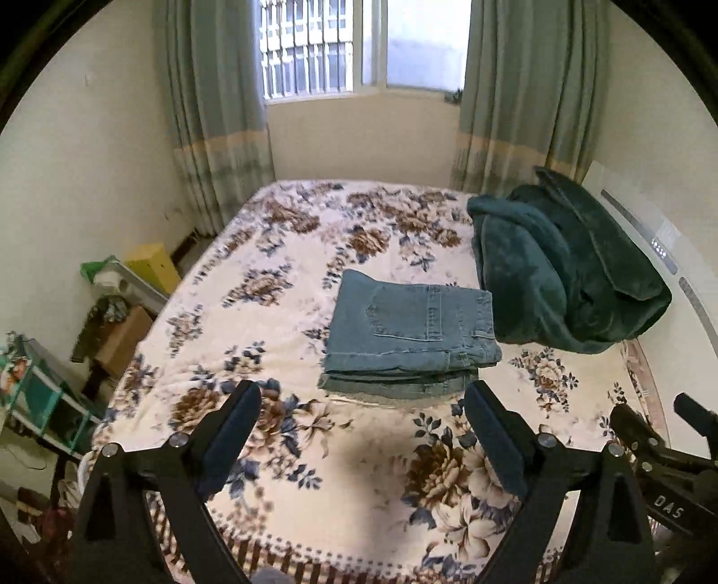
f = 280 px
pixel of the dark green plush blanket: x=561, y=269
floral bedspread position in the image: x=292, y=278
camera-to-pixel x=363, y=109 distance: 129.3 cm
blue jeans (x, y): x=410, y=330
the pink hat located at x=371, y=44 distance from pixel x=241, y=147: Not in view
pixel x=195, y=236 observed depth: 190.5 cm
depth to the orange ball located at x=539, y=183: No orange ball in view
